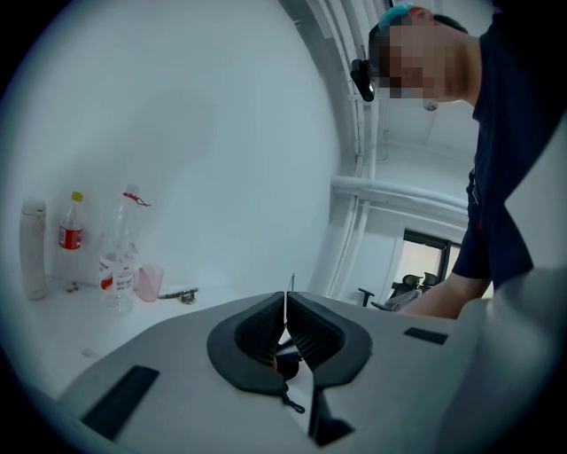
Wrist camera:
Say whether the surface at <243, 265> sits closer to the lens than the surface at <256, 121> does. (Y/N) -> N
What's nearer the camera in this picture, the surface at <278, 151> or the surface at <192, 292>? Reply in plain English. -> The surface at <192, 292> is closer to the camera.
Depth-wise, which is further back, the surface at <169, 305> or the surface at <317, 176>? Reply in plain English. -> The surface at <317, 176>, I'd say.
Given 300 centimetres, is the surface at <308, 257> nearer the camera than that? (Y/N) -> Y
